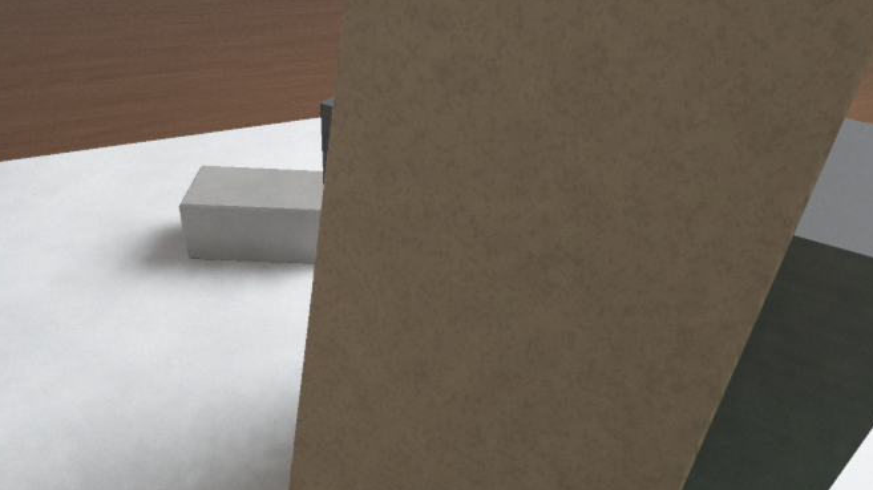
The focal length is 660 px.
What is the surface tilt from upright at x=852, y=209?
90°.
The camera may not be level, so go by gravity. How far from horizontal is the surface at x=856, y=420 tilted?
90°.
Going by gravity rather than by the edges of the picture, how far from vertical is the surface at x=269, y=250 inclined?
0°.
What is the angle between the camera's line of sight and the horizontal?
33°.
